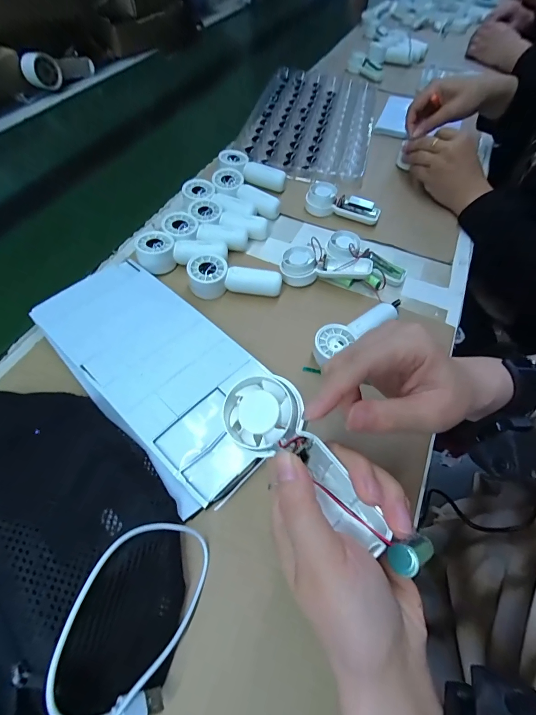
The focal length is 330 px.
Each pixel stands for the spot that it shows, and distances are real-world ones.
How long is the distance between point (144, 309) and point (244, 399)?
0.238m

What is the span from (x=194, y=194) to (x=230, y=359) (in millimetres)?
284

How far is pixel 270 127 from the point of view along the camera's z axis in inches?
24.69

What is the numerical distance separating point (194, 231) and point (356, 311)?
0.762 ft

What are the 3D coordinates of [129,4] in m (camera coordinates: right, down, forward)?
(-0.327, -0.830, 0.787)

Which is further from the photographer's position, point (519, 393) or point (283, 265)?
point (283, 265)

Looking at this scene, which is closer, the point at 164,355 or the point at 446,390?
the point at 446,390

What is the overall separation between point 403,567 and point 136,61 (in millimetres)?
1179

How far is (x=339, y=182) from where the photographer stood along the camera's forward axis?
1.765 ft

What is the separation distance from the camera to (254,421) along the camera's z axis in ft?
0.611

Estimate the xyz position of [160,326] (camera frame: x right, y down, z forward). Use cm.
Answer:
(-11.7, -3.4, 36.3)

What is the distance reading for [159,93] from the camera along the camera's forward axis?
939 mm

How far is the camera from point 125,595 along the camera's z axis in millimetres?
223

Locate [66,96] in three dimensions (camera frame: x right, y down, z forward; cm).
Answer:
(-44.6, -57.8, 74.0)

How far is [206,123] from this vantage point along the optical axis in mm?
1079

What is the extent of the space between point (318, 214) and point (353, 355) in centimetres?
38.2

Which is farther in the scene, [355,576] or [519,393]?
[519,393]

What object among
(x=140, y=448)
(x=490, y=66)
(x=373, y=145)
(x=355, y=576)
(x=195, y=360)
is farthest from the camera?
(x=490, y=66)

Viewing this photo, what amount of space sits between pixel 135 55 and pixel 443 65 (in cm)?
75.6

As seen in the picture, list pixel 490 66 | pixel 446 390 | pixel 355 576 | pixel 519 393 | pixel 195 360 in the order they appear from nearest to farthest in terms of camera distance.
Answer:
pixel 355 576 → pixel 446 390 → pixel 519 393 → pixel 195 360 → pixel 490 66

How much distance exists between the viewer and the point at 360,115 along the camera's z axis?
67.8cm

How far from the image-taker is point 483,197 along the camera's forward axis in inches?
18.65

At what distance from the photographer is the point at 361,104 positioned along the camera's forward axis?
0.710 metres
